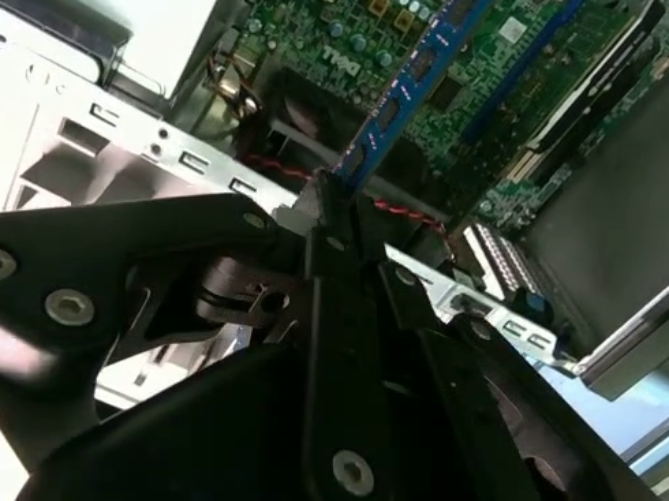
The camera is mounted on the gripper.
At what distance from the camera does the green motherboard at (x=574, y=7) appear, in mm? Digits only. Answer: 319
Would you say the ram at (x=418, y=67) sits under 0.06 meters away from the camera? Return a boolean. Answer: False
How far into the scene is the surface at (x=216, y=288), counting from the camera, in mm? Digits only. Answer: 110
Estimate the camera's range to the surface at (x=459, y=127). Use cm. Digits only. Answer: 37
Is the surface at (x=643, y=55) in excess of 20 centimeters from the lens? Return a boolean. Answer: True
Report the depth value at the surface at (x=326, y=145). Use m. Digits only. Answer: 0.23
